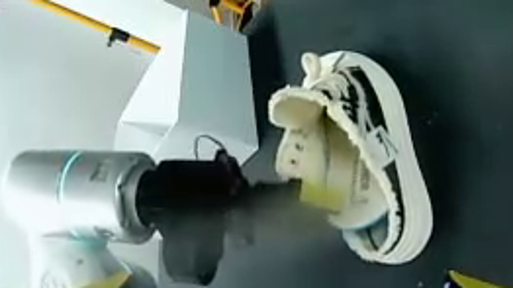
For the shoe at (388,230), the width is 11.7 cm.
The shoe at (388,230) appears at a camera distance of 33.4 cm.
